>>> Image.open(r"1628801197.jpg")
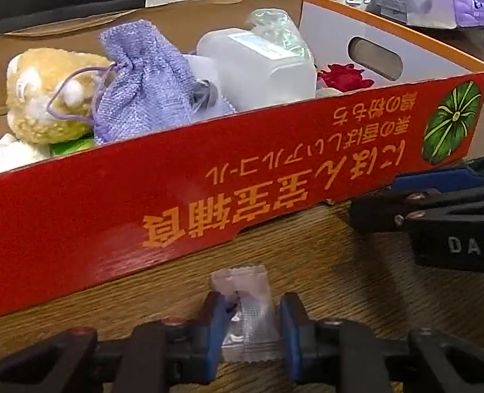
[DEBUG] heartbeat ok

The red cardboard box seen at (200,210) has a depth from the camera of 186 mm.
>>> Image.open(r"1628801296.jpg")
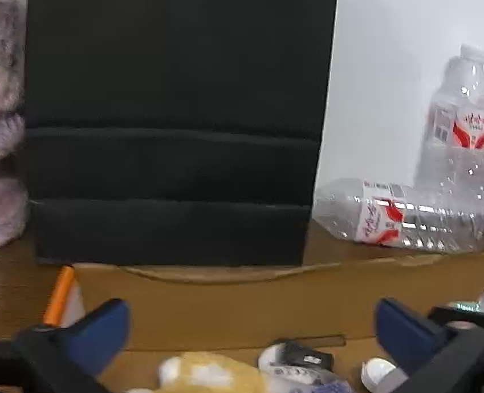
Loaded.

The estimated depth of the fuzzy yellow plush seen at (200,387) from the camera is 177 mm.
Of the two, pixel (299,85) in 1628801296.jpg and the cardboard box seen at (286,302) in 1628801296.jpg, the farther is pixel (299,85) in 1628801296.jpg.
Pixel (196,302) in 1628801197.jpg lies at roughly 180 mm from the camera.
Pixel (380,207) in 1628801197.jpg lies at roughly 194 mm from the camera.
